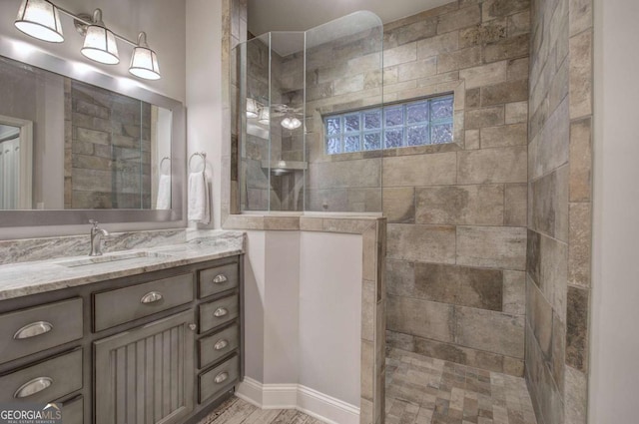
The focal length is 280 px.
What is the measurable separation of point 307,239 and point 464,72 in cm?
195

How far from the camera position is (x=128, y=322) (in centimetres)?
131

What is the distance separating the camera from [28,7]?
1442mm

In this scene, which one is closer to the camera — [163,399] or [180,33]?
[163,399]

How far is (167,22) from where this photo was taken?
218 centimetres

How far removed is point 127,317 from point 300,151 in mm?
1761

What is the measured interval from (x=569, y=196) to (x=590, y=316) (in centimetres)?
43

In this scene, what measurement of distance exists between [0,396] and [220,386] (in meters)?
1.02

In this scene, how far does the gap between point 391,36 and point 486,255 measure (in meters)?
2.15

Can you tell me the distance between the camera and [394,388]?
80.2 inches

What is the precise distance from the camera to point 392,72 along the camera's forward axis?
8.73 feet

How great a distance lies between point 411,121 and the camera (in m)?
2.62

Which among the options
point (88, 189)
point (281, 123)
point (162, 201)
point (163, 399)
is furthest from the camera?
point (281, 123)

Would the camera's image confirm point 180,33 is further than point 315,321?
Yes

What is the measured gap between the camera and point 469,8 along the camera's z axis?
91.7 inches

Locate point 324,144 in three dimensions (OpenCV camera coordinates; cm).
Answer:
(5, -63, 262)

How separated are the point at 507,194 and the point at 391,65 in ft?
5.04

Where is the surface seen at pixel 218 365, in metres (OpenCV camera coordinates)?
(-0.62, 0.94, 1.73)

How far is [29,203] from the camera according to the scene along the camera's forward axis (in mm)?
1518

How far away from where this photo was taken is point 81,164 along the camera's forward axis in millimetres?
1717

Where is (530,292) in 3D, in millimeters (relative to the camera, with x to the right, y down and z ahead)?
(1464, 560, 1967)

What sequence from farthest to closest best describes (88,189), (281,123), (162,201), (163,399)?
(281,123)
(162,201)
(88,189)
(163,399)

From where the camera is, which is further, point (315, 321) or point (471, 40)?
point (471, 40)
